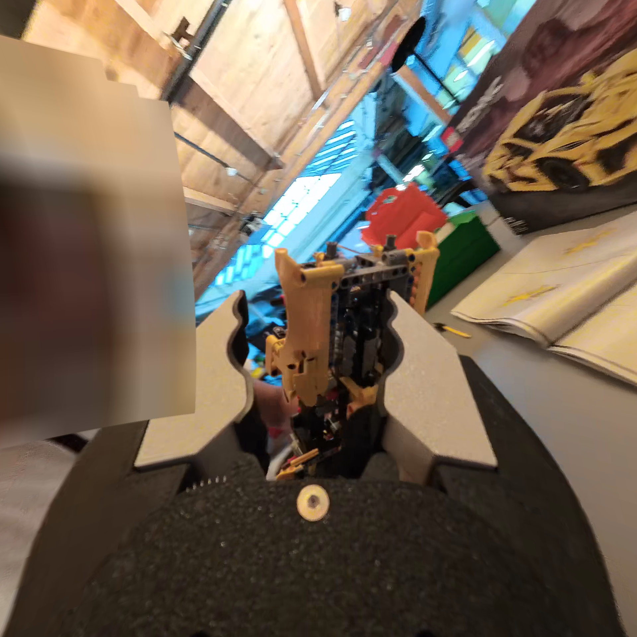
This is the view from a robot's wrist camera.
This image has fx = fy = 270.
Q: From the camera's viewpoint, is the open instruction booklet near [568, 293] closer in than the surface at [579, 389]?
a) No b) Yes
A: a
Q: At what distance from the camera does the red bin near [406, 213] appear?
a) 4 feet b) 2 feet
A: a
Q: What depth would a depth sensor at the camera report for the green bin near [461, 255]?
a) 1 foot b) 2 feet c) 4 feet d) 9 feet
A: b
